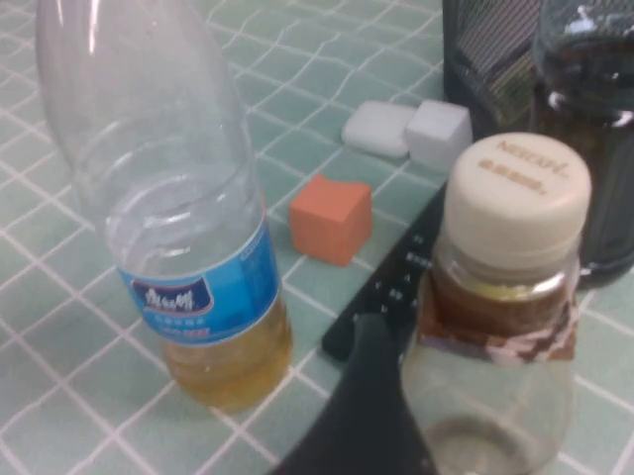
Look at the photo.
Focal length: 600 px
Estimate depth: point <148, 274>. Give it in cm.

22.6 cm

please estimate depth for the small squat bottle at pixel <505, 316>
Give it in cm.

15.8 cm

camera to point <363, 68> distance pls
Give it in cm.

50.2 cm

